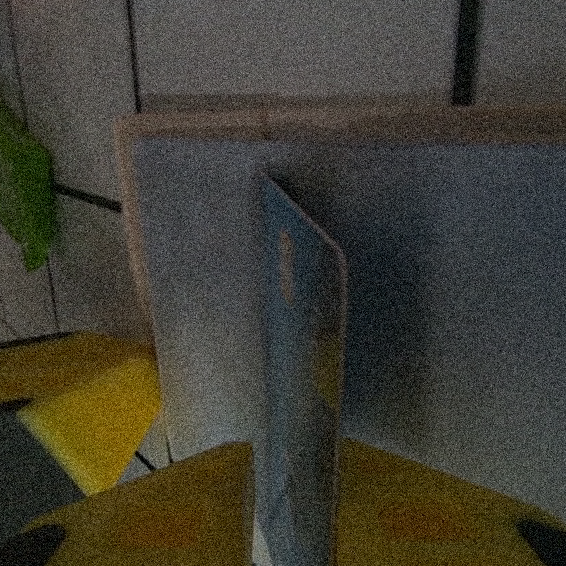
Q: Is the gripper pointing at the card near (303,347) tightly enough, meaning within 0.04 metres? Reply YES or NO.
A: YES
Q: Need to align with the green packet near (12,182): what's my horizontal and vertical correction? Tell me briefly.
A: Approximately 0.101 metres to the left and 0.012 metres up.
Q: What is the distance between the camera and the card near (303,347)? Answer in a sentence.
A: The card near (303,347) sits about 0.083 metres away.
